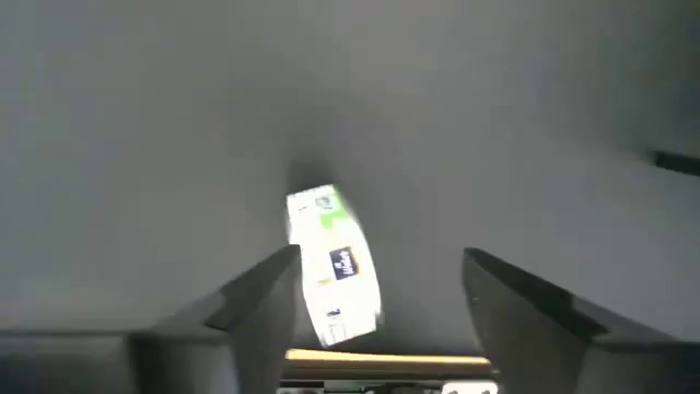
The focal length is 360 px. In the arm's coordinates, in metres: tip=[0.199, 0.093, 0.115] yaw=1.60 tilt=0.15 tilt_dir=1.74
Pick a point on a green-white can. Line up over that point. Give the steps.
Green-white can: pixel (333, 266)
Where the gripper would land: (339, 165)
Offset right in the image ~ -0.013 m
Offset up in the image ~ -0.023 m
Image right, in the arm's axes = (cos(yaw), sin(yaw)) = (cos(1.60), sin(1.60)) = (-0.029, 1.000)
Image up, in the arm's axes = (-sin(yaw), cos(yaw)) = (-1.000, -0.029)
Move = offset right * image right + offset up * image up = -0.013 * (-0.029, 1.000) + (-0.023) * (-1.000, -0.029) = (0.023, -0.012) m
Target = tip + move = (0.199, 0.093) + (0.023, -0.012) = (0.222, 0.081) m
Length of the move = sqrt(0.023**2 + (-0.012)**2) = 0.026 m
Lined up before the move (within 0.02 m)? 0.026 >= 0.02, so no
